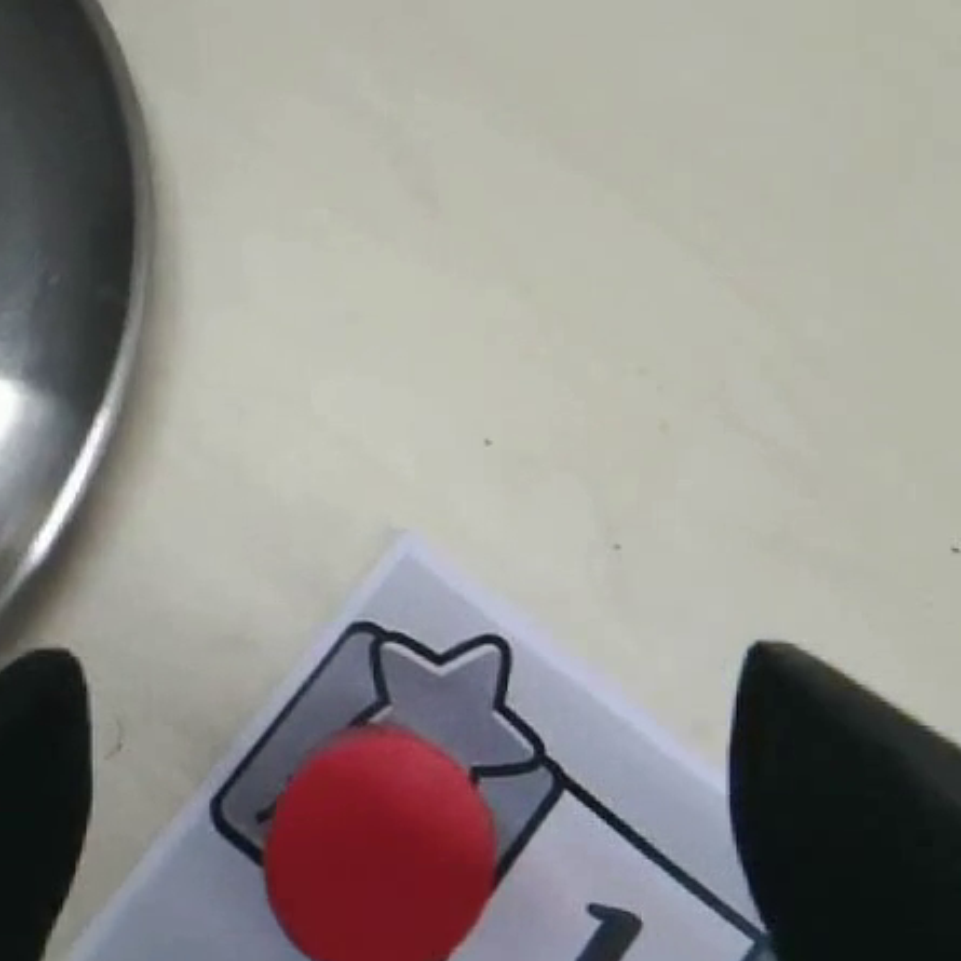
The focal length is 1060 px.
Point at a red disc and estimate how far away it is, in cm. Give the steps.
Pixel: (381, 854)
Edge pixels: (306, 954), (452, 758)
Size in pixels = √((452 - 306)² + (954 - 758)²) = 244 px
Actual size ≈ 3.4 cm
Distance from the camera = focal length × actual size / size in pixels = 1060 × 3.4 / 244 = 14.8 cm
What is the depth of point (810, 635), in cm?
22.2
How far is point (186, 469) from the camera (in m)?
0.23
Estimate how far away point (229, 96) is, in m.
0.25
